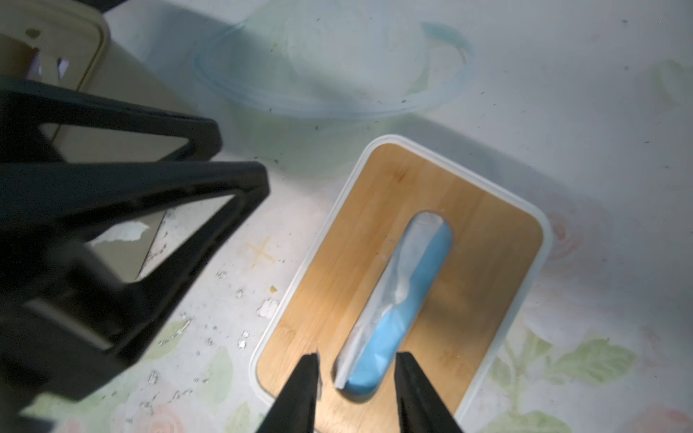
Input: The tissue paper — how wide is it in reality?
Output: 0.029 metres
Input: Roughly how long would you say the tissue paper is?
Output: 0.114 metres
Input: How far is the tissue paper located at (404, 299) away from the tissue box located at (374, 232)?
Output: 0.042 metres
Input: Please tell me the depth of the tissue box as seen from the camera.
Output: 0.154 metres
